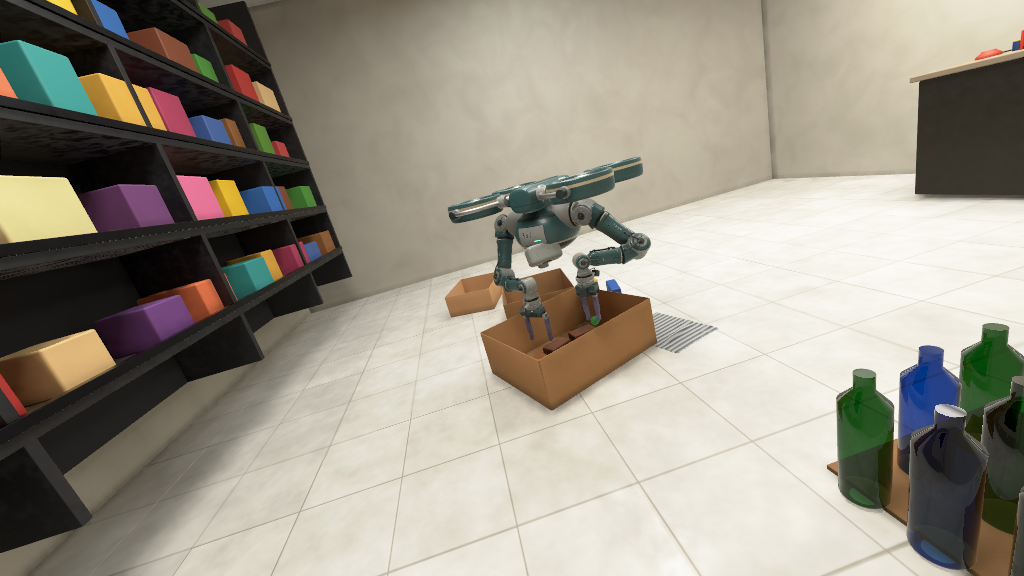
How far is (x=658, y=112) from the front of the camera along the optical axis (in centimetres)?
432.2

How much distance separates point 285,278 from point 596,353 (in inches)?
72.97

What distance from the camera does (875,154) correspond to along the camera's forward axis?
11.743 feet

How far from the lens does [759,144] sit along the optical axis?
181.64 inches

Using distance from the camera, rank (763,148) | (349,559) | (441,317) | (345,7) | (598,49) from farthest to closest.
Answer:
(763,148), (598,49), (345,7), (441,317), (349,559)

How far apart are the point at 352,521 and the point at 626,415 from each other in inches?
37.13

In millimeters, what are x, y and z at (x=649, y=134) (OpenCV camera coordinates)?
(1551, -1732, 4364)

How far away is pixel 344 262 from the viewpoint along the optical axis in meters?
3.56

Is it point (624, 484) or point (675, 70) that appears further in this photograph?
point (675, 70)

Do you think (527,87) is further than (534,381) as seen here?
Yes

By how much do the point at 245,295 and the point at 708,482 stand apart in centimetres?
215.5

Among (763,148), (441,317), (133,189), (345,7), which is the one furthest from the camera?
(763,148)

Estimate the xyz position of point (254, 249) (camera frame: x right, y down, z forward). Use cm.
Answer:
(-171.8, -25.7, 258.1)

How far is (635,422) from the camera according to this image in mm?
1292

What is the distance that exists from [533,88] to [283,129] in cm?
240.6

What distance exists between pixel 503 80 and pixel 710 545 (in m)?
4.16

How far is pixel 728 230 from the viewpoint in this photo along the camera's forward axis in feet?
10.32

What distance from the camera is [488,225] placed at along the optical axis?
14.137 ft

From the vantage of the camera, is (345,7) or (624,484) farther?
(345,7)

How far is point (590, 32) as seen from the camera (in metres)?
4.01

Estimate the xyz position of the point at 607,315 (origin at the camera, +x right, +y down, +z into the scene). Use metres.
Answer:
(0.485, 0.140, 1.964)

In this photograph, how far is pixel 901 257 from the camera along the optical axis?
192.6 centimetres

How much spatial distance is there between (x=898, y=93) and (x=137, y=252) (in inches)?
210.14
